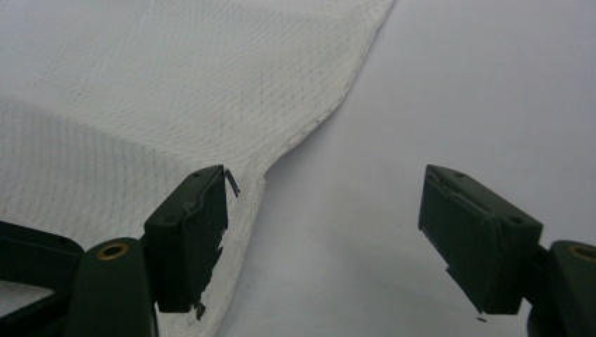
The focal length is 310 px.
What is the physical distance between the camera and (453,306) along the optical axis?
5.07 inches

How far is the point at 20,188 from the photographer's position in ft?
0.587

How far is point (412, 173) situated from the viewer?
0.536 ft

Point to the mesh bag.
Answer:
(141, 90)

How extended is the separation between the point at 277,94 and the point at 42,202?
0.493 feet

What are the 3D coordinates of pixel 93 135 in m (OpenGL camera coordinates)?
(-0.125, 0.020, -0.186)

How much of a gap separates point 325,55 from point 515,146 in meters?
0.127

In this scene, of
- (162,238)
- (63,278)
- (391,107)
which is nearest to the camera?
(162,238)

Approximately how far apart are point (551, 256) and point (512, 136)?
5.01 inches

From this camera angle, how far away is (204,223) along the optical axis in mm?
82

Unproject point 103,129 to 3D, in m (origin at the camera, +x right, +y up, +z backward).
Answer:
(-0.123, 0.024, -0.193)

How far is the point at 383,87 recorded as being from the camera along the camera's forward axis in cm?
19.3

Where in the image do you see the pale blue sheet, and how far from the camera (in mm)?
[456,90], 187 mm

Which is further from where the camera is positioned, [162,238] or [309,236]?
[309,236]

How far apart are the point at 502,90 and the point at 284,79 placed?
135 mm

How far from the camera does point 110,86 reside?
0.712 ft

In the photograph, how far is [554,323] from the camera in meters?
0.062

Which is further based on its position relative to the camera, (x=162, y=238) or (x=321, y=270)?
(x=321, y=270)

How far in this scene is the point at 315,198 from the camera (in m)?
0.161
